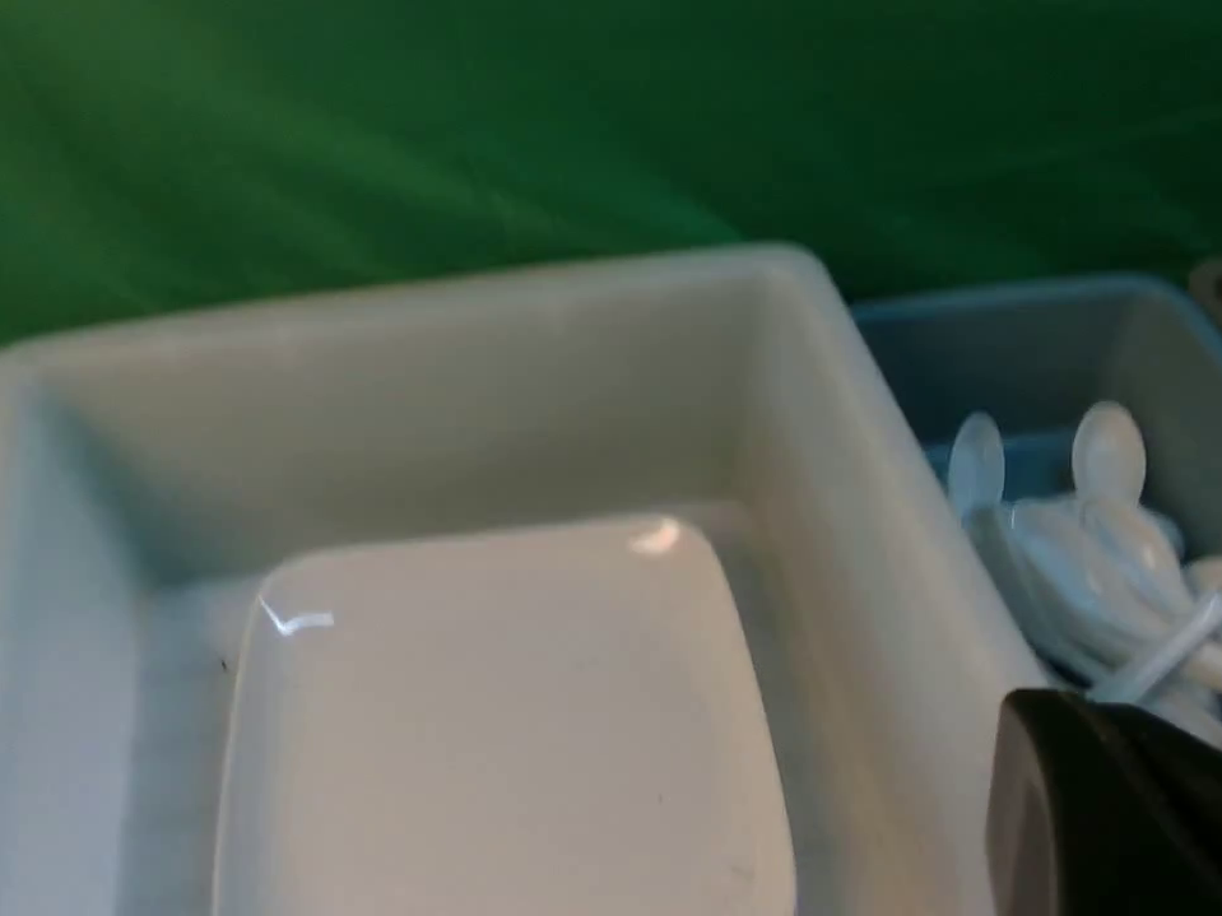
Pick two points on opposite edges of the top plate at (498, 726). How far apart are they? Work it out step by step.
True size ≈ 24.4 cm
Edge pixels: (232, 714), (765, 714)
Size in the image = 765 - 232 = 533 px
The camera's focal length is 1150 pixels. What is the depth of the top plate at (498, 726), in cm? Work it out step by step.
Depth = focal length * true size / size in the image = 1150 * 24.4 / 533 = 52.6 cm
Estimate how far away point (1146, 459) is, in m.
0.662
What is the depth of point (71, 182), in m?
0.494
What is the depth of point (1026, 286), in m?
0.650
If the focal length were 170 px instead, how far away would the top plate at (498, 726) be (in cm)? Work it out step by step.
Depth = focal length * true size / size in the image = 170 * 24.4 / 533 = 7.8 cm
